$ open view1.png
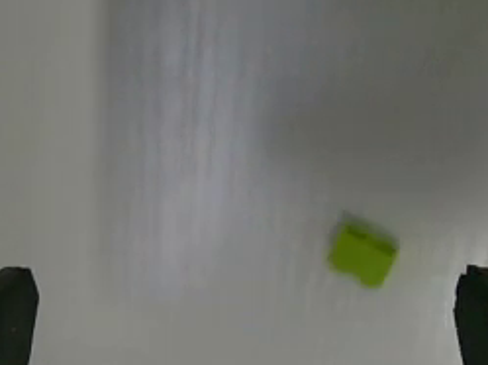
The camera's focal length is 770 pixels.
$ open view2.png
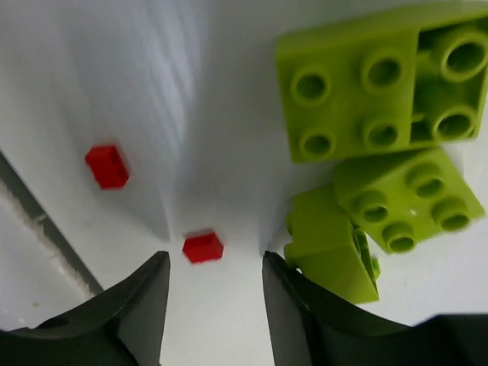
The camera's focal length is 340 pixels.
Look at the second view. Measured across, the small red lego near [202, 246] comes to 1.2 cm.
